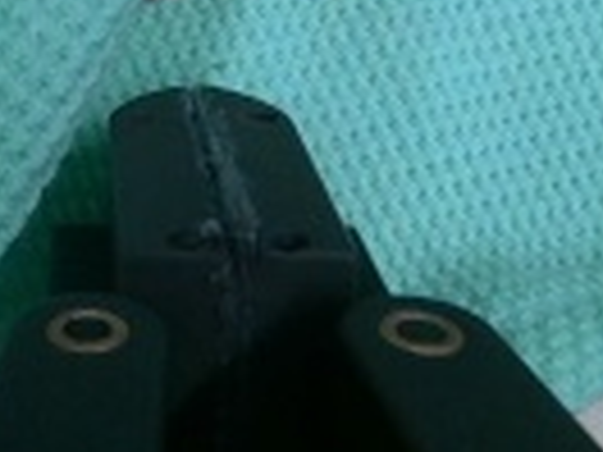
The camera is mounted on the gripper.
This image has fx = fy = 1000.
Question: What's the depth to the mint-green bib at (509, 20)? (in cm) Roughly is fine. Write numbers in words.
Answer: Thirteen centimetres

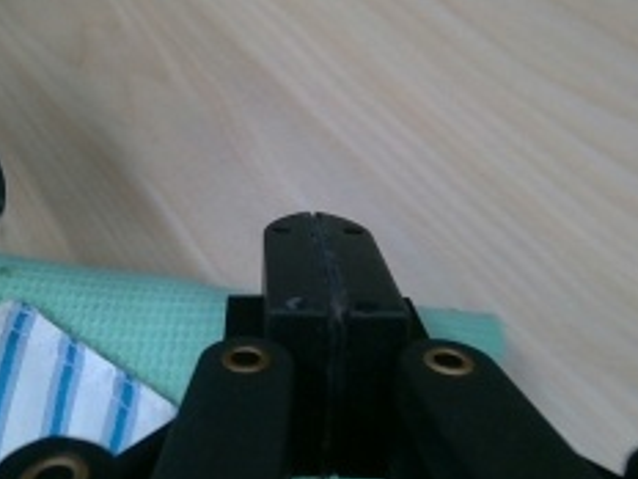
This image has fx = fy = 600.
Question: What's the depth to point (193, 72)? (in cm) Roughly is fine. Write numbers in words.
Answer: Twenty-two centimetres

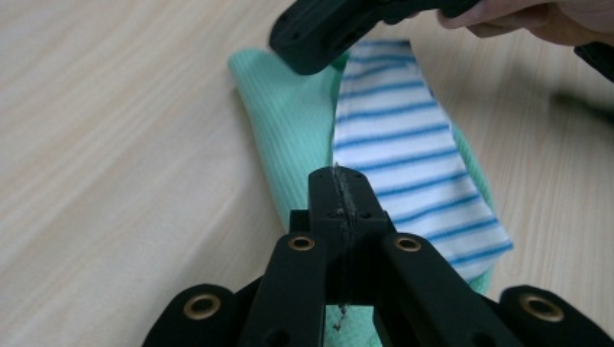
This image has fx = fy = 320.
Question: What's the depth to point (432, 166)? (in cm) Roughly is fine. Write numbers in words.
Answer: Nineteen centimetres

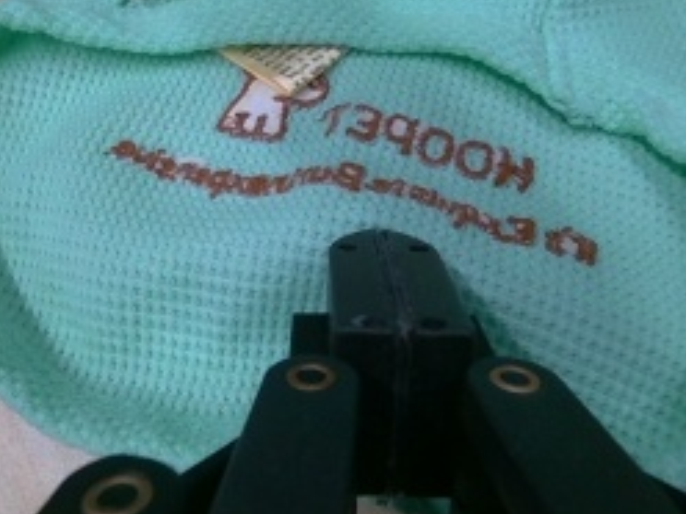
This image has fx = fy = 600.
Question: What's the depth to the green garment at (147, 277)? (in cm) Roughly is fine. Write numbers in words.
Answer: Nine centimetres

